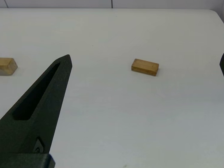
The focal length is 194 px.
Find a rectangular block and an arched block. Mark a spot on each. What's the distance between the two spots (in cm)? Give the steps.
Rectangular block: pixel (145, 67), depth ≈ 42.9 cm
Arched block: pixel (0, 65), depth ≈ 42.2 cm
Gap across the image ≈ 32.0 cm
Depth gap = 42.9 − 42.2 = 0.7 cm
Distance = √(gap across the image² + depth gap²) = √(32.0² + 0.7²) = 32.0 cm
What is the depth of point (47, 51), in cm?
50.5
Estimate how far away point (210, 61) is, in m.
0.464
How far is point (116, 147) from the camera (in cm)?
30.4
